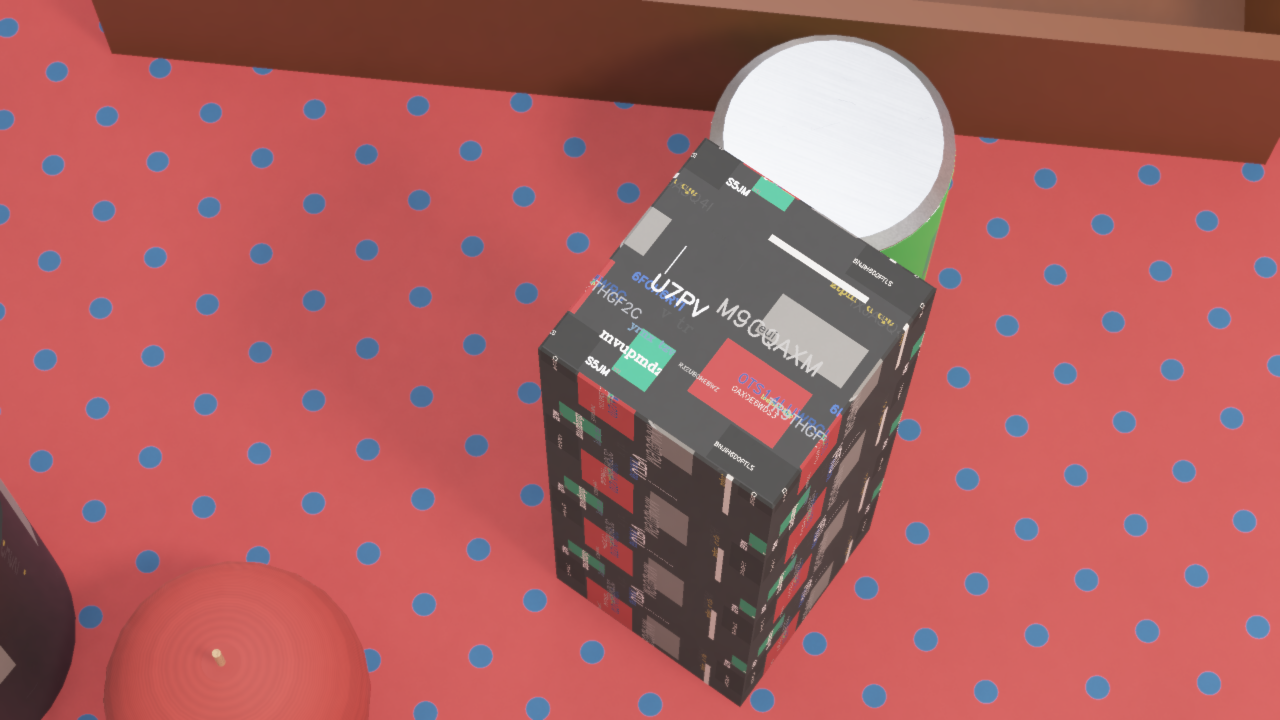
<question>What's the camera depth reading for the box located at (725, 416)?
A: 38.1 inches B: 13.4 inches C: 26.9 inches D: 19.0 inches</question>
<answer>C: 26.9 inches</answer>
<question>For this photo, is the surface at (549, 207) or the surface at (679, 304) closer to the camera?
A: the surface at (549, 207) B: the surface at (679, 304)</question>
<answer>B: the surface at (679, 304)</answer>
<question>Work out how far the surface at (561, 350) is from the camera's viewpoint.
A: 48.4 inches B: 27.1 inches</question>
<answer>B: 27.1 inches</answer>
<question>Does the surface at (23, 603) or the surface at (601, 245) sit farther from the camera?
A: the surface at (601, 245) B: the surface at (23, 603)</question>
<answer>A: the surface at (601, 245)</answer>
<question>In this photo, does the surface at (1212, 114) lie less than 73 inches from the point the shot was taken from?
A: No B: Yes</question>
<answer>B: Yes</answer>
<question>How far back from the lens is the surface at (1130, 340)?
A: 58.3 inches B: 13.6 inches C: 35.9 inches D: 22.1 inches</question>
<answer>C: 35.9 inches</answer>
